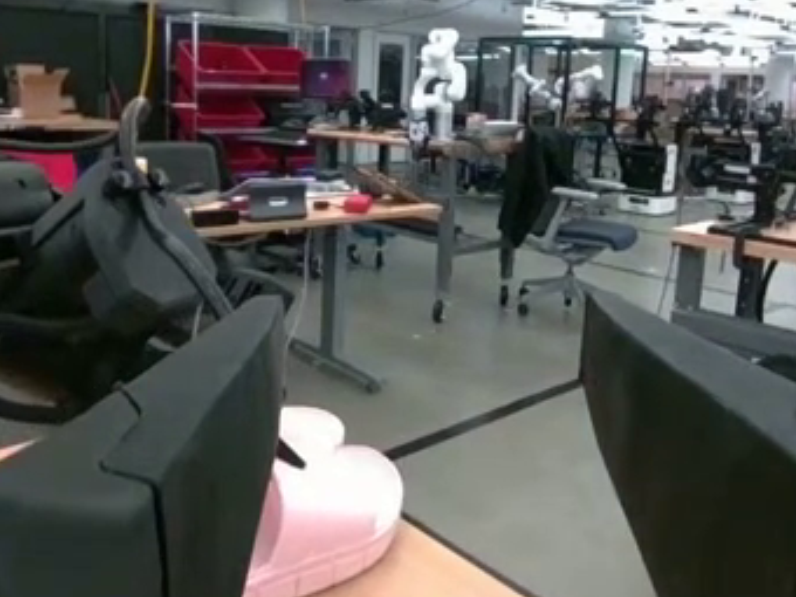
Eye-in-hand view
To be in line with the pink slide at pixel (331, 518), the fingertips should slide 26 millimeters left.
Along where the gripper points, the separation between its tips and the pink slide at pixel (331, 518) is 249 millimeters.
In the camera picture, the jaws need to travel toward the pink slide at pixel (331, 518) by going down.
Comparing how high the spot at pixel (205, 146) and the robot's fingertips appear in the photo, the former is higher.
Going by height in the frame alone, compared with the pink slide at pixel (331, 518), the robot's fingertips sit higher.
